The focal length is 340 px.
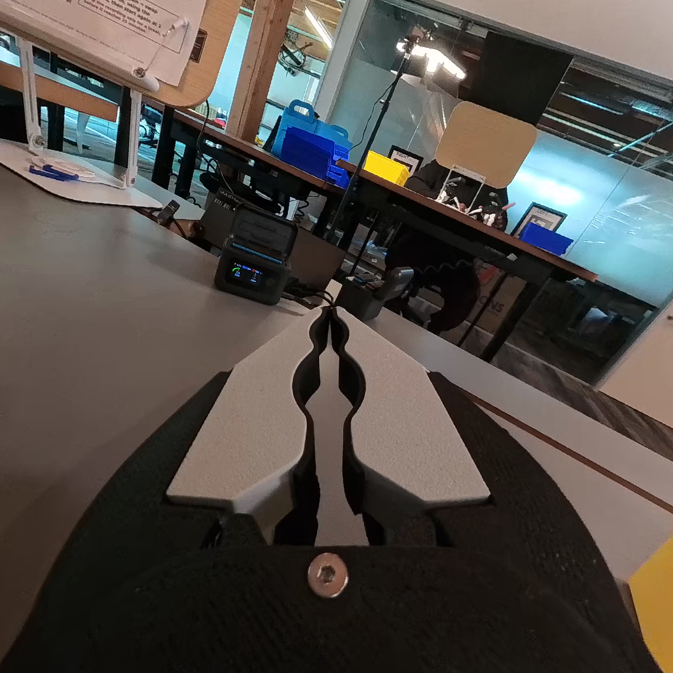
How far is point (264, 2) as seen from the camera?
7.586ft

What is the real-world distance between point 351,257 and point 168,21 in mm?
3707

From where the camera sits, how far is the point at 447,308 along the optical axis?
7.034 ft

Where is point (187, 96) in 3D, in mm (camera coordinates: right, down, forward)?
(-199, -319, 452)

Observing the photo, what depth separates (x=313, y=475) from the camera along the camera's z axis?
0.668 feet

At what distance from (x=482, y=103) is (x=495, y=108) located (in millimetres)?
52

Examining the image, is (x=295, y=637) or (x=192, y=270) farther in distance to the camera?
(x=192, y=270)

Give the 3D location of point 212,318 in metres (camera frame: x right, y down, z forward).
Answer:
(-0.118, -0.017, 0.319)

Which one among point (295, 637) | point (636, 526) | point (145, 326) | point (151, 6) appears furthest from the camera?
point (151, 6)

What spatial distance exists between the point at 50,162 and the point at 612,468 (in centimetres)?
82.7

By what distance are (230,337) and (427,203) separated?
1.40 metres

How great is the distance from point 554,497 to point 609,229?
160.41 inches

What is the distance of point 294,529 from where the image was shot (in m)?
0.17

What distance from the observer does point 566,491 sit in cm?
31.1

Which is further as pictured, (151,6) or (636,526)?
(151,6)

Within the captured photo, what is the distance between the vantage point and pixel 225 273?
0.37 meters

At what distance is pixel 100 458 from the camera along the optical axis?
6.37 inches

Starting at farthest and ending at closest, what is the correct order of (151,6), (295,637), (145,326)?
1. (151,6)
2. (145,326)
3. (295,637)

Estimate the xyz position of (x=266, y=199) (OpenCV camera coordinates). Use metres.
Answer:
(-0.516, -0.991, 2.466)

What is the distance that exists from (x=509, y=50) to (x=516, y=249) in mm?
697

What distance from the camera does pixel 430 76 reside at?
138.1cm

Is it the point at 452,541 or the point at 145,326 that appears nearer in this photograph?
the point at 452,541

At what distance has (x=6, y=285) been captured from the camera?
23.9 cm
